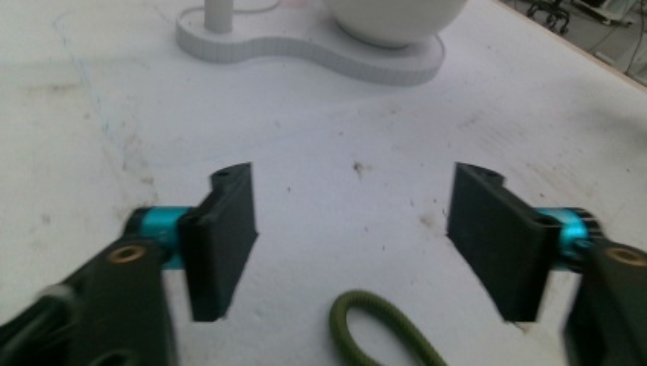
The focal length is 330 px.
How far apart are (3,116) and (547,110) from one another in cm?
42.2

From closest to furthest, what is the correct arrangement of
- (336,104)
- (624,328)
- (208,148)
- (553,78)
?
1. (624,328)
2. (208,148)
3. (336,104)
4. (553,78)

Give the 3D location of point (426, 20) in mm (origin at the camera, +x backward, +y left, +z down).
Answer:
(-257, -80, -127)

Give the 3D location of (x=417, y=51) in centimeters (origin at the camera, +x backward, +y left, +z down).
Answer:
(-31.4, -8.9, -12.6)

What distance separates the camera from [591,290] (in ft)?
0.207

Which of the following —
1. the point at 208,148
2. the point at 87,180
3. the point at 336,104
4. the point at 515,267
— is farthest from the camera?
the point at 336,104

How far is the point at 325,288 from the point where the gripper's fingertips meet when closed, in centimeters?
5.4

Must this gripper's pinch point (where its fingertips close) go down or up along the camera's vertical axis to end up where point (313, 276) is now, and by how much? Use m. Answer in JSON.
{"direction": "down", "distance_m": 0.035}

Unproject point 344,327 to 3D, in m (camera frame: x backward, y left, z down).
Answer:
(-0.135, -0.008, 0.059)

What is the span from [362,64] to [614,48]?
406.6 centimetres

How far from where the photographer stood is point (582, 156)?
0.948 ft

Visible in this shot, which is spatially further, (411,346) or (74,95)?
(74,95)

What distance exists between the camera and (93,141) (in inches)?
6.65

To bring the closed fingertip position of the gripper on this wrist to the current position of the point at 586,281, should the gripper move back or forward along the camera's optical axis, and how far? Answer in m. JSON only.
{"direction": "back", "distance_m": 0.048}

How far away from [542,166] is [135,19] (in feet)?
1.107

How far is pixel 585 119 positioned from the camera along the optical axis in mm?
342

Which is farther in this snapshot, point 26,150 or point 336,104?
point 336,104

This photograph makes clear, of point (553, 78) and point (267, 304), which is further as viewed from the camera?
point (553, 78)

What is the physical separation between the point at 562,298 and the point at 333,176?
0.142 metres

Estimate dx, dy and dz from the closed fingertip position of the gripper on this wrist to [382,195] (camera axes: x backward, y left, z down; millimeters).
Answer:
(-82, -25, 0)

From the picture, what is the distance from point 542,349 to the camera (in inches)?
6.14

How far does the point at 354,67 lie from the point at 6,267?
24.2 centimetres

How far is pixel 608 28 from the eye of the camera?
138.26 inches

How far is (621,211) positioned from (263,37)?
0.995 ft

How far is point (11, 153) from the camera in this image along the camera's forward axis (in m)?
0.152

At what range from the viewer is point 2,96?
0.565 ft

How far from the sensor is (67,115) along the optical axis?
176 millimetres
